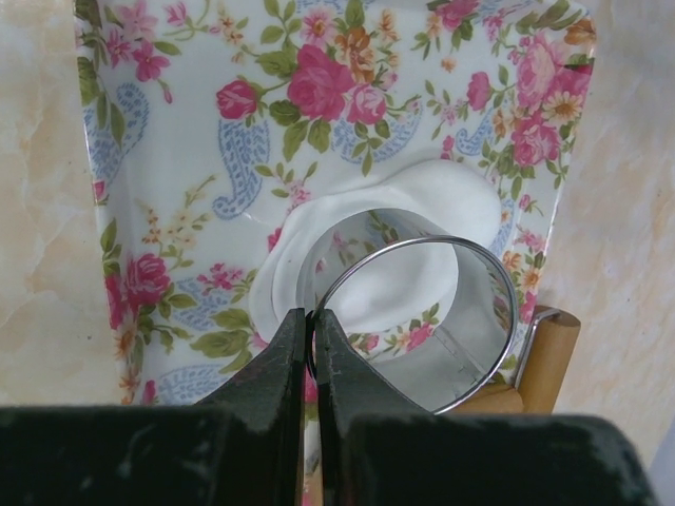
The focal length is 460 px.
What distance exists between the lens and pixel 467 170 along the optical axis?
7.75 inches

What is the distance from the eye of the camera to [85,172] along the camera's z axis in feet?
0.431

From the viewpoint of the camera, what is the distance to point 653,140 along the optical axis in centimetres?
29.8

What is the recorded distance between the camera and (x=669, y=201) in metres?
0.340

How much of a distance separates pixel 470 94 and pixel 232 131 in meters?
0.108

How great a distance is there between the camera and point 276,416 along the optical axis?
2.62 inches

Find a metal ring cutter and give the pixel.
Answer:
(467,349)

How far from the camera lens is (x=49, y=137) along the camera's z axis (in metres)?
0.125

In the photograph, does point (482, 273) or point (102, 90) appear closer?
point (102, 90)

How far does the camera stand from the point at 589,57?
213mm

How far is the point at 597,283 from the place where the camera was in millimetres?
325

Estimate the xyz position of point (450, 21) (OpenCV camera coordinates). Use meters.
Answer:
(0.044, -0.091, 0.180)

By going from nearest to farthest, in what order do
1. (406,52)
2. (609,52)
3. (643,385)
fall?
(406,52) → (609,52) → (643,385)

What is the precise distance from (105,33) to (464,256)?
141 mm

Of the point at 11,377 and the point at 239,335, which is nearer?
the point at 11,377

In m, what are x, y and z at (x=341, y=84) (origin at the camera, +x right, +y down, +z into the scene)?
(0.001, -0.060, 0.163)

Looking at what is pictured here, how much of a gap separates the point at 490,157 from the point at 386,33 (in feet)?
0.271

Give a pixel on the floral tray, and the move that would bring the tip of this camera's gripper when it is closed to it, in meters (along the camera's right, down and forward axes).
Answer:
(184,137), offset (-0.040, -0.058, -0.007)

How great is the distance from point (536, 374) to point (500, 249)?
0.288 feet
